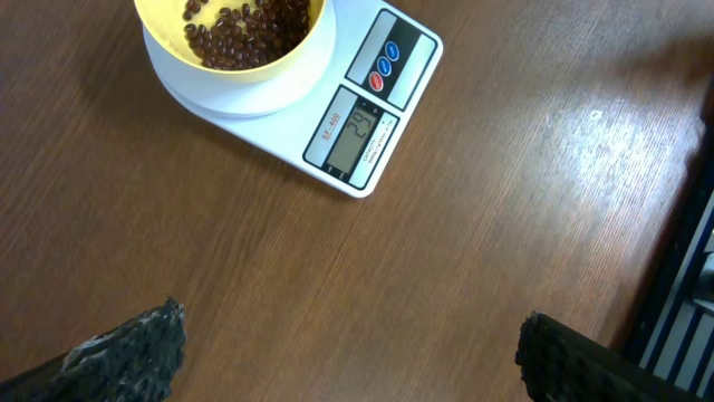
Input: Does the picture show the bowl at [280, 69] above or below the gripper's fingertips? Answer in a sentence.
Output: In the picture, the bowl at [280, 69] is above the gripper's fingertips.
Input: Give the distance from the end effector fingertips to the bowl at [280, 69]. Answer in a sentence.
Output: From the end effector fingertips to the bowl at [280, 69] it is 0.196 m.
